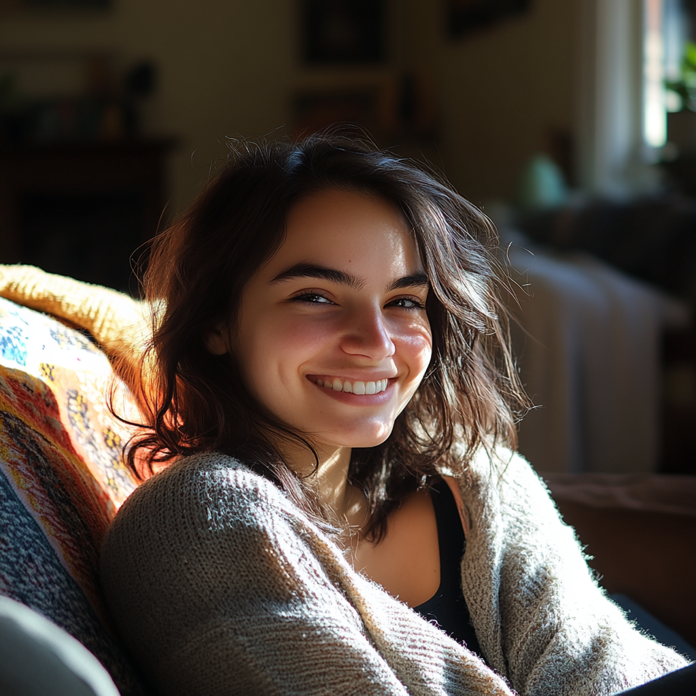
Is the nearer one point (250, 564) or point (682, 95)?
point (250, 564)

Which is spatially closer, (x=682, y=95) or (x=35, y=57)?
(x=682, y=95)

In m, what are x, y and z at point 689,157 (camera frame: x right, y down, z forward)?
(1.23, -0.69, 2.85)

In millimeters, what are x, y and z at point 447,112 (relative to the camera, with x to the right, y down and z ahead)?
(645, -1526, 5109)

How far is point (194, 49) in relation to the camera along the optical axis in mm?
5059

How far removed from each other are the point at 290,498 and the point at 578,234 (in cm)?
250

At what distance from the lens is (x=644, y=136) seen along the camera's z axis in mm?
3561

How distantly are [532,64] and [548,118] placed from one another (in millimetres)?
307

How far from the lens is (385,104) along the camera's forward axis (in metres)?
5.08

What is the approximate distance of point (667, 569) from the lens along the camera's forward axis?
1.07m

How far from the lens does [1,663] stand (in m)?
0.40

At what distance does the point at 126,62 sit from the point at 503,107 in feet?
7.88

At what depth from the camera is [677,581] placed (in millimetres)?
1062

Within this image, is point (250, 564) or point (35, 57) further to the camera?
point (35, 57)

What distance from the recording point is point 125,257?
521cm

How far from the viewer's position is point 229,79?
202 inches

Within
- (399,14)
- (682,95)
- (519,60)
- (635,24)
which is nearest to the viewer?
(682,95)

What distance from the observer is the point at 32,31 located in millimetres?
4867

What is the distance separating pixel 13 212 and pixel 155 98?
45.0 inches

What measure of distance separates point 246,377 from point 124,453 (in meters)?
0.18

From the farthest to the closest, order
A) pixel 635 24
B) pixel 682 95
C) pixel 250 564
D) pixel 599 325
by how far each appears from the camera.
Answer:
pixel 635 24 > pixel 682 95 > pixel 599 325 > pixel 250 564

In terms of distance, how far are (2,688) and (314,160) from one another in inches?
22.2

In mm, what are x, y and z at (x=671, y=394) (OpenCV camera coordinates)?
(983, 142, 2398)
